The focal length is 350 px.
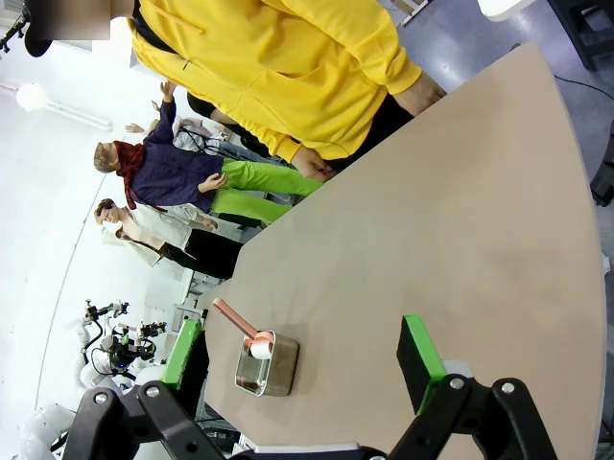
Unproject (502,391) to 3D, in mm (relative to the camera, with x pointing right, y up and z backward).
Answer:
(58, -46, -85)

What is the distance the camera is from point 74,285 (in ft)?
12.972

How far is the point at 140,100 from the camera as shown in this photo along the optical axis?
3.952 meters

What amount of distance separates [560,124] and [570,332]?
0.696 ft

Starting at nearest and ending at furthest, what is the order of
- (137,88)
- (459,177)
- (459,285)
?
1. (459,285)
2. (459,177)
3. (137,88)

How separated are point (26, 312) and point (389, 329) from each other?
16.842ft

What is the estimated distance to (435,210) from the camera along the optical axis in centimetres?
43.0

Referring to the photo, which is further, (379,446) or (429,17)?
(429,17)

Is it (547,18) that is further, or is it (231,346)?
(547,18)

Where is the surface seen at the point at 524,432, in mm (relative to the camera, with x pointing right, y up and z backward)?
(57, -52, -68)

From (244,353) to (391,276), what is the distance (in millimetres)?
422

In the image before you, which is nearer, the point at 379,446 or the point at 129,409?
the point at 129,409

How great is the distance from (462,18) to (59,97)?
4.947m

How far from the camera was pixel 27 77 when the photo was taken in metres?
3.336

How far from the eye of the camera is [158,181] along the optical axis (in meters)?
1.985

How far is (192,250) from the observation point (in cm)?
228.5

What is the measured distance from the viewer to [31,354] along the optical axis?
3500 millimetres

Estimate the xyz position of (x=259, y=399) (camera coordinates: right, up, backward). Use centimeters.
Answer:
(-10.4, -35.1, -68.9)

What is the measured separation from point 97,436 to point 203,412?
7.039 feet

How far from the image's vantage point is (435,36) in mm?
2013

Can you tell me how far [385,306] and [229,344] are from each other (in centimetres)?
69.7

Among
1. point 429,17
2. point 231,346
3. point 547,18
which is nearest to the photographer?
point 231,346

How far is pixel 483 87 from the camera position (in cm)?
41.0
